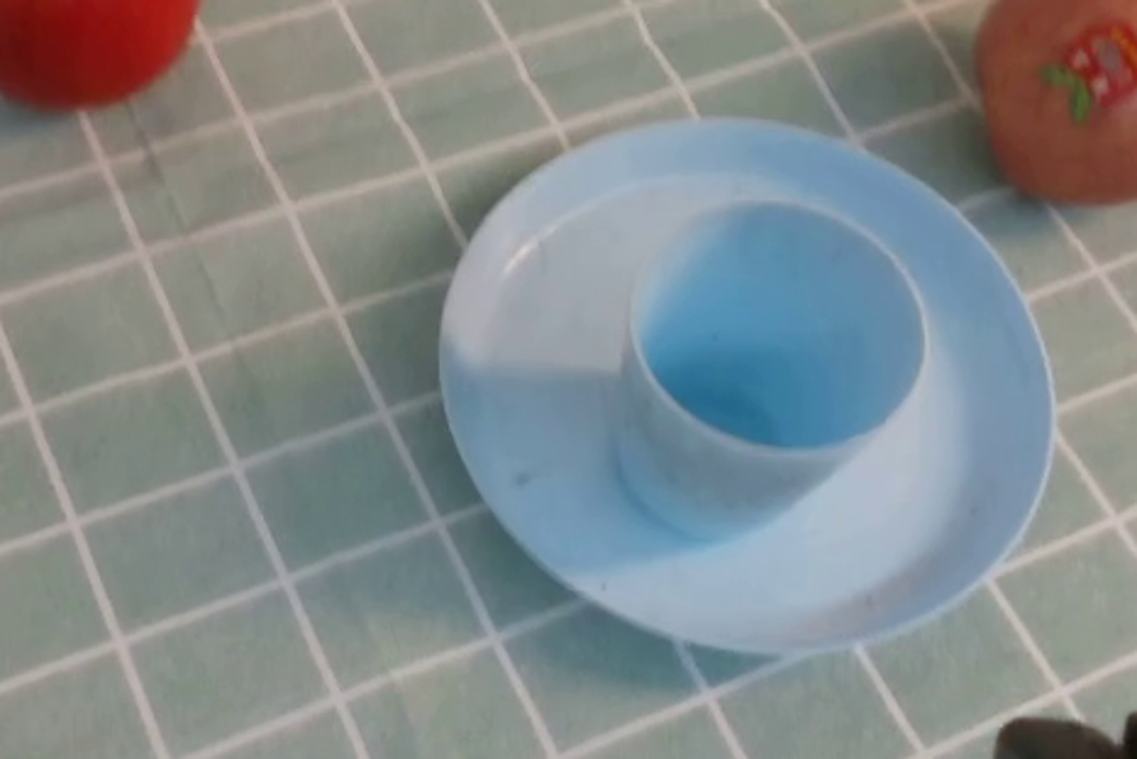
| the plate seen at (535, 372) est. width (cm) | 19.1 |
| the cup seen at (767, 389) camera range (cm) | 44.7 |
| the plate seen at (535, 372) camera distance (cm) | 45.7 |
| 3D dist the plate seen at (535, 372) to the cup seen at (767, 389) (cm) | 7.1 |
